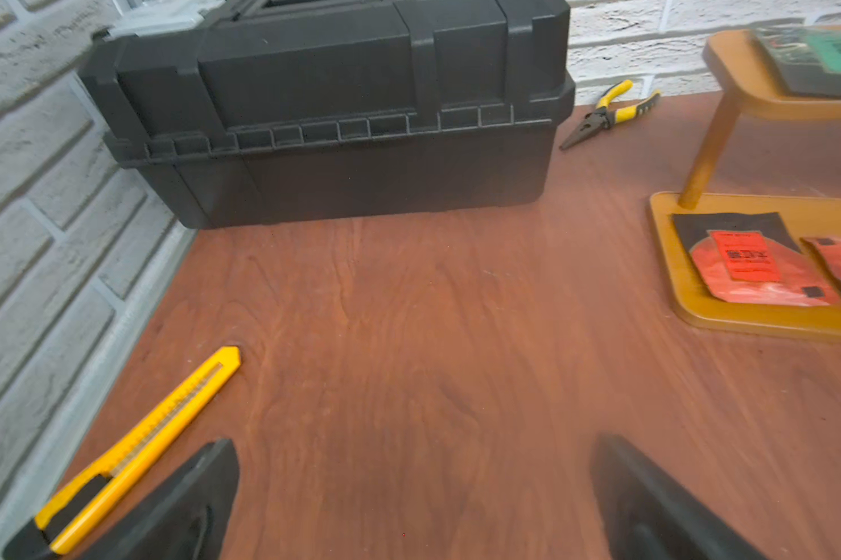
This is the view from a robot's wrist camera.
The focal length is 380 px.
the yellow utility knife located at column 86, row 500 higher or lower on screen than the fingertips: Lower
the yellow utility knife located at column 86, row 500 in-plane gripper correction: Left 225 millimeters and down 179 millimeters
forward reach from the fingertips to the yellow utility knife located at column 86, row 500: 93 millimeters
